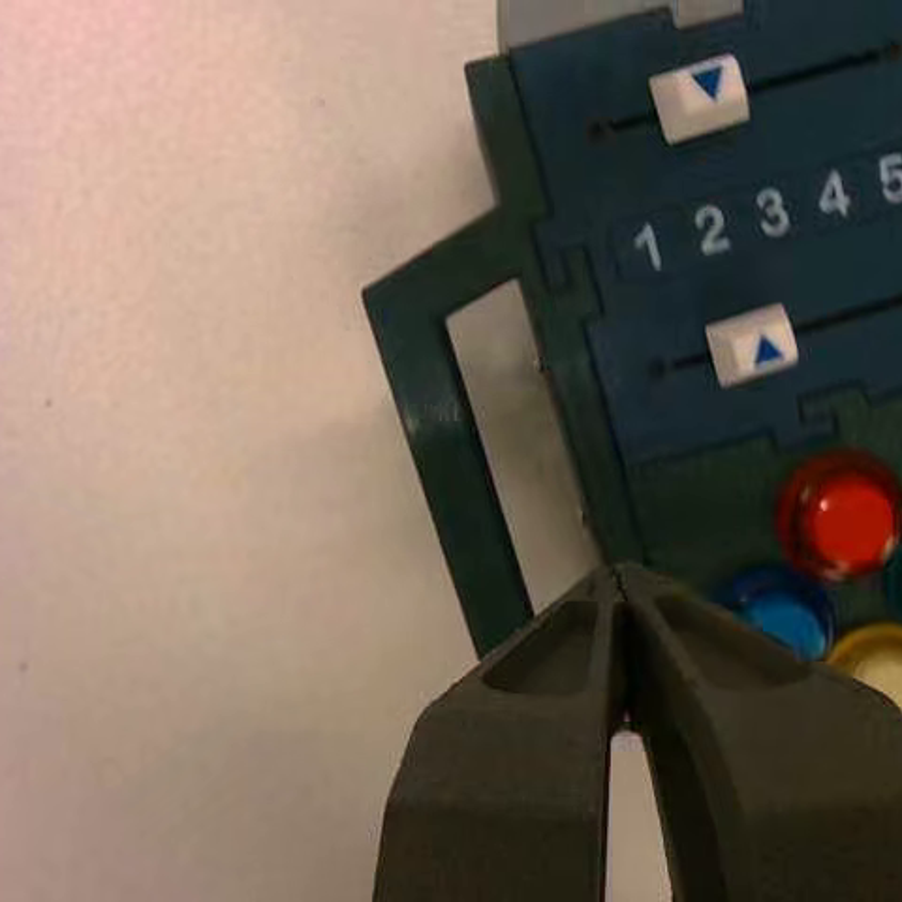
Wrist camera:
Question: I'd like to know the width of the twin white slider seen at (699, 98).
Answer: About 19 mm across.

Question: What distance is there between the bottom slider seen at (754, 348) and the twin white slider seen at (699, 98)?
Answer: Roughly 53 mm in a straight line.

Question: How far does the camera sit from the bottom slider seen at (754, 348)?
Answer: It's roughly 178 mm from the lens.

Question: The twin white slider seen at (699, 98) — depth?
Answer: The depth is 168 mm.

